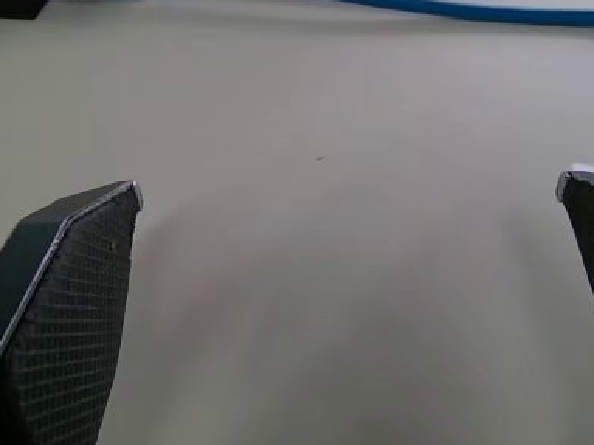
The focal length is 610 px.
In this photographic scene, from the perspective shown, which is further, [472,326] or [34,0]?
[34,0]

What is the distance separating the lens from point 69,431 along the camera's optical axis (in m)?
0.070

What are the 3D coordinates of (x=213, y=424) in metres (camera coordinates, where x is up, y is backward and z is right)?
(-0.035, -0.108, -0.015)

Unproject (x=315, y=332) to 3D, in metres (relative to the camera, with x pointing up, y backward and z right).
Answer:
(-0.021, -0.120, 0.004)

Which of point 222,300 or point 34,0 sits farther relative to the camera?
point 34,0

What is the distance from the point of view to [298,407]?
0.363 ft

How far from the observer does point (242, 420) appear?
10.9 centimetres

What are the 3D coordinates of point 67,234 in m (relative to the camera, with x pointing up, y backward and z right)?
(-0.001, -0.074, -0.028)

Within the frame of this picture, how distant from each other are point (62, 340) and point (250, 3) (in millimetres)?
150

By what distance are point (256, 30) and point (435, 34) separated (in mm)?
54

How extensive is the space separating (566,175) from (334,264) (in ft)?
0.158

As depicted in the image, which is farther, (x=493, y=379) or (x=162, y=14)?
(x=162, y=14)

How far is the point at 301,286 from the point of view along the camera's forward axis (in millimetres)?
126

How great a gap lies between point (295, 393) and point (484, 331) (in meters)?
0.037

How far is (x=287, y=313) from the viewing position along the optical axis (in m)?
0.122

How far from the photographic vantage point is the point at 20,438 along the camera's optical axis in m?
0.062

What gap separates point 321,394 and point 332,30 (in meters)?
0.115

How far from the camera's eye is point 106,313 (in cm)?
8.5

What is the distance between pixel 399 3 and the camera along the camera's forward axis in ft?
0.620

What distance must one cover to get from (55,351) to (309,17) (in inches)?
5.77

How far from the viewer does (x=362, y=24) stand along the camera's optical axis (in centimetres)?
18.5
